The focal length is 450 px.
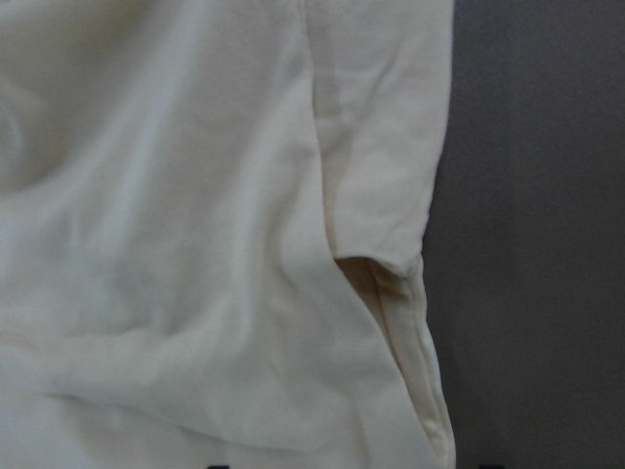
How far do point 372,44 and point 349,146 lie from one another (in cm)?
3.4

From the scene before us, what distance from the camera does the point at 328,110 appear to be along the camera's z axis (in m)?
0.153

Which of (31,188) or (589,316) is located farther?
(31,188)

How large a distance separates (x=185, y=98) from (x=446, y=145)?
9.2 centimetres

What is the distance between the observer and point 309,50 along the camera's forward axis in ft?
0.505

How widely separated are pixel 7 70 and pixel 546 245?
20.6 cm

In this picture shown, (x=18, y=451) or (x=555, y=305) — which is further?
(x=18, y=451)

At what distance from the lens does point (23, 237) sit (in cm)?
17.2

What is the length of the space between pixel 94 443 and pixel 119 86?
0.433 ft

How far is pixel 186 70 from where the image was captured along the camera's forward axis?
0.525 feet

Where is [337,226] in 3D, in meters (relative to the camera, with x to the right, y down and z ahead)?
(0.008, -0.002, 0.148)

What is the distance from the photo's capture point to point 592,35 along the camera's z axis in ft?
0.461

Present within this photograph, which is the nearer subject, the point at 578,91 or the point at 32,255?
the point at 578,91

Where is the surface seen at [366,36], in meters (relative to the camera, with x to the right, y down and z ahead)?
(0.018, -0.066, 0.151)

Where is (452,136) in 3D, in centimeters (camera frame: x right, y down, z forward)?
(4.6, -3.2, 14.9)

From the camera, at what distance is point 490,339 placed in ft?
0.486

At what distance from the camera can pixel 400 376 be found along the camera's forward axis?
148mm

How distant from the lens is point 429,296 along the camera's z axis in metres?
0.152

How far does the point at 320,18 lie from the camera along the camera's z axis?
153 mm

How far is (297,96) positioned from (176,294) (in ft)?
0.266

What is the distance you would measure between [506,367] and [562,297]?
0.095ft
